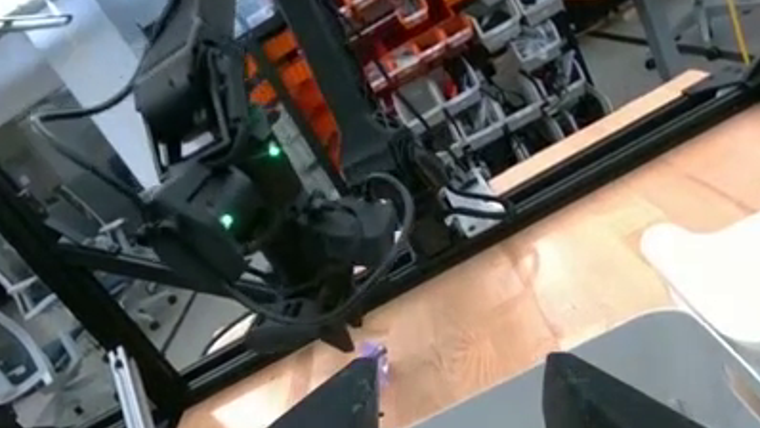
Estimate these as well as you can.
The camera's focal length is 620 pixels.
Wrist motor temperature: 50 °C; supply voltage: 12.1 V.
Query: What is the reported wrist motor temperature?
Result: 50 °C
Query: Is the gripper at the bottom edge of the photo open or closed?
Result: It is open.
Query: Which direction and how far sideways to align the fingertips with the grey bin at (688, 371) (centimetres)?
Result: right by 14.1 centimetres
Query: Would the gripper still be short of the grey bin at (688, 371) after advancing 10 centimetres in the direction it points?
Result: yes
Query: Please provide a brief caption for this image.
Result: Robot arm at a wooden workbench
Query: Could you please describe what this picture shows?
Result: The picture shows a black robotic arm with green indicator lights beside a wooden work surface, with a small purple item and a pale container on the surface and racks of orange and grey bins in the background.
